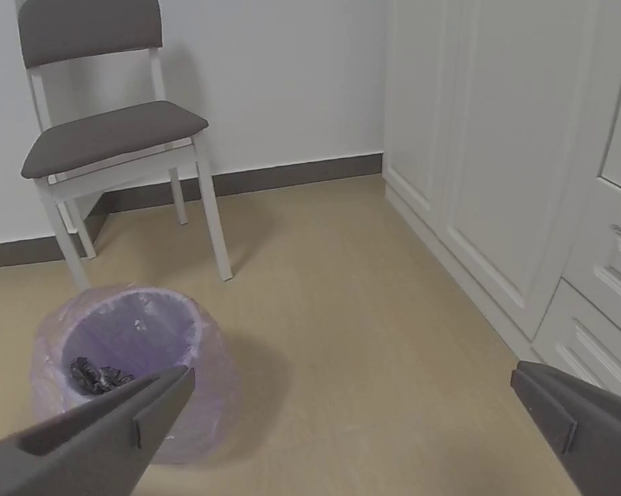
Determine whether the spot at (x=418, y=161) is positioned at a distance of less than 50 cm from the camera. Nope.
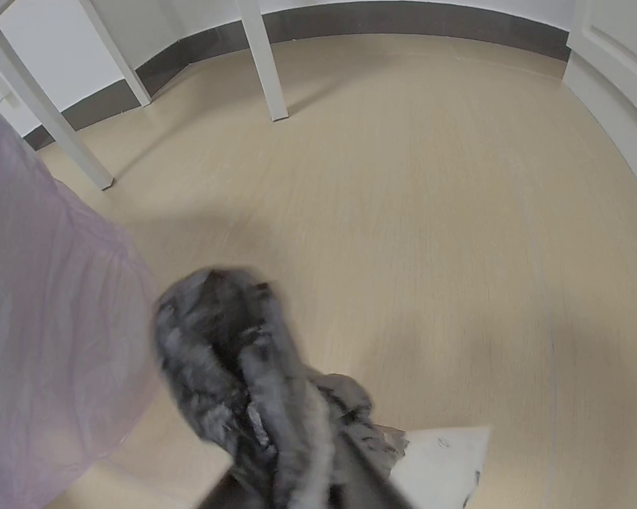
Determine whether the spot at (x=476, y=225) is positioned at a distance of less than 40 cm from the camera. Yep.
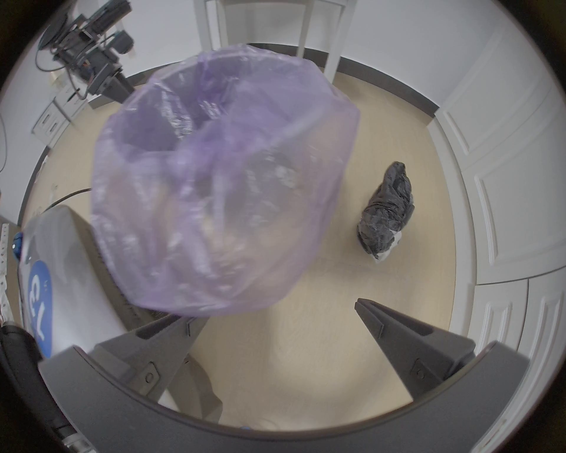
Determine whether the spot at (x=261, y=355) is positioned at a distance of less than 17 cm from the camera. Nope.
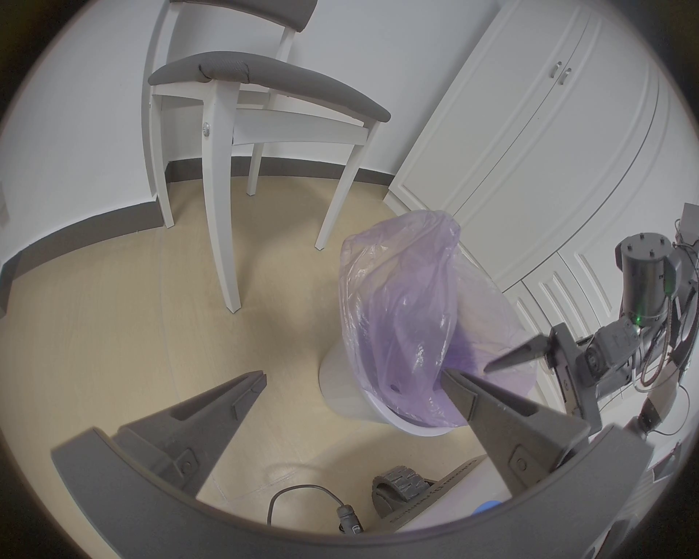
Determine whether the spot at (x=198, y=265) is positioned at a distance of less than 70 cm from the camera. Yep.
